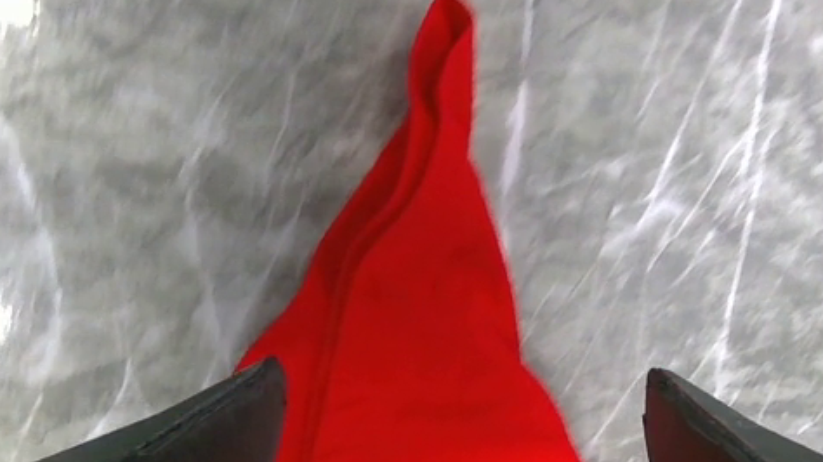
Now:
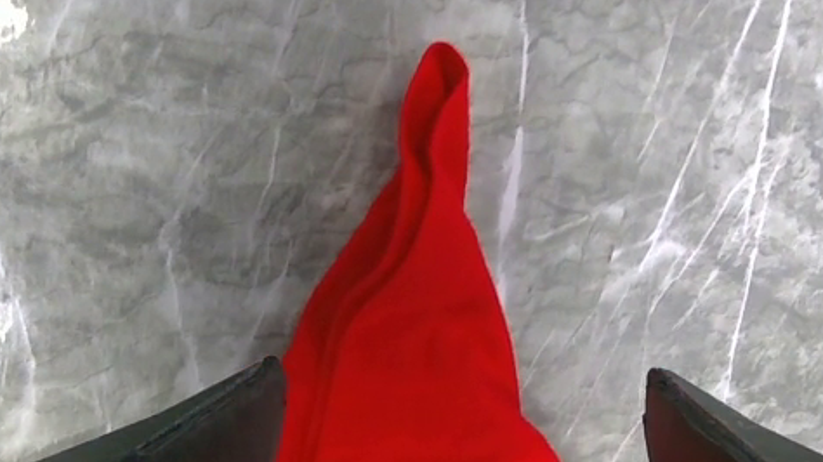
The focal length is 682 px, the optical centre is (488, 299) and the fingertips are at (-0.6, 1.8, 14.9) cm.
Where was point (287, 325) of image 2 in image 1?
[298, 268]
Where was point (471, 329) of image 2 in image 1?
[474, 278]
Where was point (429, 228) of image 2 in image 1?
[434, 176]
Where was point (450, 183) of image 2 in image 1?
[455, 133]
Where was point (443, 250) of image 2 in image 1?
[448, 199]
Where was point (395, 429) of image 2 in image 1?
[400, 373]
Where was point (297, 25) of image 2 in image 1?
out of view
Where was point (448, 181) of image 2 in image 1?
[453, 131]
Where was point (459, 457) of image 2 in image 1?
[462, 403]
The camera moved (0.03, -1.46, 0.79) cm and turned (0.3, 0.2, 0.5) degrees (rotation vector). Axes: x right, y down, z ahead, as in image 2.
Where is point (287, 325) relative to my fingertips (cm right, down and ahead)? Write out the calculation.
Match in image 1: (298, 268)
Lens distortion: small
With the camera's turn undone = (298, 268) rotated by (-0.3, -0.2, -0.5) degrees = (295, 273)
Disparity in y = 273 − 325 = -52 px
Pixels from centre = 273 − 299 = -26 px
Depth = (focal length × move down − pixels from centre × move ahead) / disparity = (682 × (-1.46) − (-26) × 0.79) / (-52) = (-995.72 − (-20.54)) / (-52) = -975.18 / (-52) = 18.8 cm
Right of the camera = (x − centre x) × depth / focal length = (287 − 488) × 18.8 / 682 = -5.5 cm
Down from the camera = (y − centre y) × depth / focal length = (325 − 299) × 18.8 / 682 = 0.7 cm
From the fingertips = (right, down, depth) − fingertips = (-5.5, 0.7, 18.8) − (-0.6, 1.8, 14.9) = (-4.9, -1.1, 3.9) cm
Between the fingers? no
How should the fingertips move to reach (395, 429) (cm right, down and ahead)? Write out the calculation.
Match in image 1: (400, 373)
Lens distortion: small
With the camera's turn undone = (400, 373) rotated by (-0.3, -0.2, -0.5) degrees = (398, 377)
Disparity in y = 377 − 429 = -52 px
Pixels from centre = 377 − 299 = 78 px
Depth = (focal length × move down − pixels from centre × move ahead) / disparity = (682 × (-1.46) − 78 × 0.79) / (-52) = (-995.72 − 61.62) / (-52) = -1057.34 / (-52) = 20.3 cm
Right of the camera = (x − centre x) × depth / focal length = (395 − 488) × 20.3 / 682 = -2.8 cm
Down from the camera = (y − centre y) × depth / focal length = (429 − 299) × 20.3 / 682 = 3.9 cm
From the fingertips = (right, down, depth) − fingertips = (-2.8, 3.9, 20.3) − (-0.6, 1.8, 14.9) = (-2.2, 2.1, 5.4) cm
Between the fingers? no
